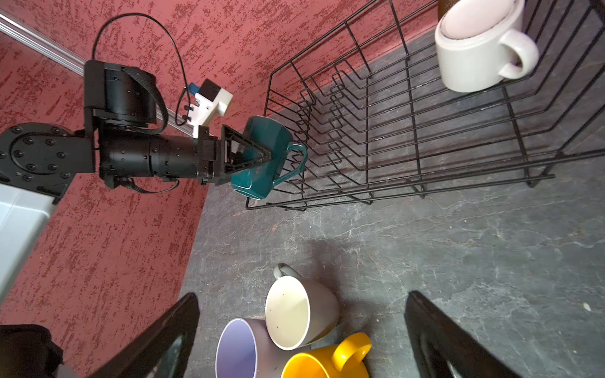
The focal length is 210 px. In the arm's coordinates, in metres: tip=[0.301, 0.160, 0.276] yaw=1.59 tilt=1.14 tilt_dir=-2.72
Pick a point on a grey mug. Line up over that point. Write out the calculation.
Grey mug: at (295, 311)
Going straight down, the gripper lands at: (433, 309)
Error right in the image ≈ -0.187 m
Error up in the image ≈ 0.002 m
Image right, in the arm's axes = (cos(yaw), sin(yaw)) = (cos(1.59), sin(1.59)) = (-0.019, 1.000)
Image up, in the arm's axes = (-sin(yaw), cos(yaw)) = (-1.000, -0.019)
Move = error right × image right + error up × image up = -0.187 × (-0.019, 1.000) + 0.002 × (-1.000, -0.019) = (0.002, -0.187) m
Target = tip + move = (0.301, 0.160) + (0.002, -0.187) = (0.303, -0.027) m
Length of the move = √(0.002² + (-0.187)²) = 0.187 m
Lined up before the move (within 0.02 m)? 0.187 ≥ 0.02, so no
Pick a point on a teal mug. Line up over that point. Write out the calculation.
Teal mug: at (275, 137)
Going straight down, the gripper lands at: (433, 309)
Error right in the image ≈ -0.121 m
Error up in the image ≈ 0.221 m
Image right, in the arm's axes = (cos(yaw), sin(yaw)) = (cos(1.59), sin(1.59)) = (-0.019, 1.000)
Image up, in the arm's axes = (-sin(yaw), cos(yaw)) = (-1.000, -0.019)
Move = error right × image right + error up × image up = -0.121 × (-0.019, 1.000) + 0.221 × (-1.000, -0.019) = (-0.219, -0.125) m
Target = tip + move = (0.301, 0.160) + (-0.219, -0.125) = (0.082, 0.035) m
Length of the move = √((-0.219)² + (-0.125)²) = 0.252 m
Lined up before the move (within 0.02 m)? 0.252 ≥ 0.02, so no
